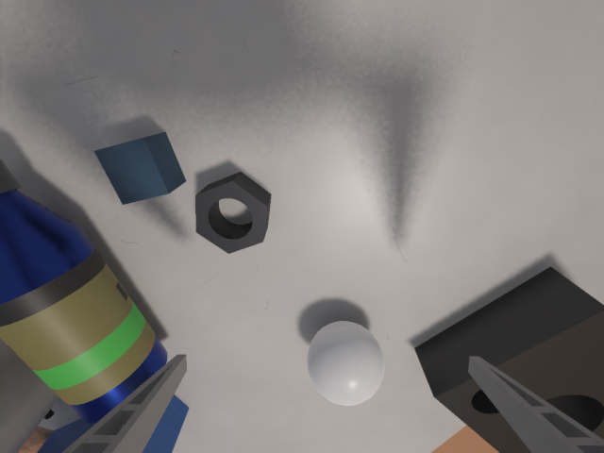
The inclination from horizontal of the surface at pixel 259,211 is 0 degrees.
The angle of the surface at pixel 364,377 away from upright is 56 degrees.
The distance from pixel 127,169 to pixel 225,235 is 4.9 centimeters.
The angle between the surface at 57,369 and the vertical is 81 degrees.
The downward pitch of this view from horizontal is 65 degrees.
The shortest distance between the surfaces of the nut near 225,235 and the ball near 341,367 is 6.3 centimeters.
